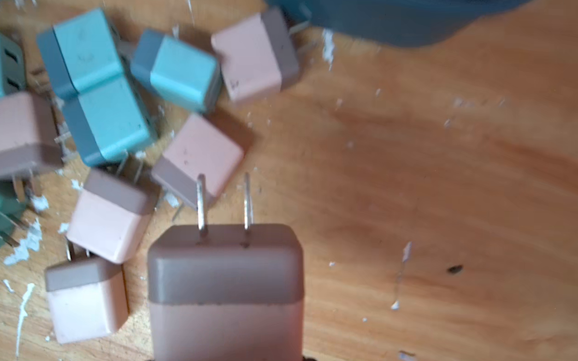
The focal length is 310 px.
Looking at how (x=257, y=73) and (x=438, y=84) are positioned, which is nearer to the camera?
(x=257, y=73)

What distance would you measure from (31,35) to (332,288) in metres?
0.268

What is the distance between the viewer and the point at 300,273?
0.258 ft

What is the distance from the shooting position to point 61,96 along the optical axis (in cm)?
17.4

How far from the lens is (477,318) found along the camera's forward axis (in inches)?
8.84

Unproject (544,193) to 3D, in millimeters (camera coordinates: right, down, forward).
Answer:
(159, 9, 234)

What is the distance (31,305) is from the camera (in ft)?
0.609

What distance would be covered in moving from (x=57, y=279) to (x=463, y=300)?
0.260m

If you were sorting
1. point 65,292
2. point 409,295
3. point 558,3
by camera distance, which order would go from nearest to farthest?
point 65,292, point 409,295, point 558,3

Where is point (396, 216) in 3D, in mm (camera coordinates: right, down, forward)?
(67, 23, 221)

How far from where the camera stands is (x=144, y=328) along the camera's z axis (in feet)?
0.646

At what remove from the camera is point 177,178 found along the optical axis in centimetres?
17.7

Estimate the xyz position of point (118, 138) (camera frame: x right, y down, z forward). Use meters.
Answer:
(-0.105, -0.024, 0.175)

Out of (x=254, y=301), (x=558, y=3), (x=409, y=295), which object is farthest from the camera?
(x=558, y=3)

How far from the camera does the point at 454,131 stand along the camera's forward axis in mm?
229

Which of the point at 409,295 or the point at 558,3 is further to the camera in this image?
the point at 558,3

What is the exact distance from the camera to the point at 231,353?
0.076 m

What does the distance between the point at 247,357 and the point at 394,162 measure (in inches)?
6.84

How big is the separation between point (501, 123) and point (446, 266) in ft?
0.306

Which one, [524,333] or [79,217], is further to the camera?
[524,333]

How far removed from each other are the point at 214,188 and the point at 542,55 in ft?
0.737

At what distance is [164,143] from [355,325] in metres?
0.173

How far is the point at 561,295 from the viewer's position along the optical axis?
0.232 m
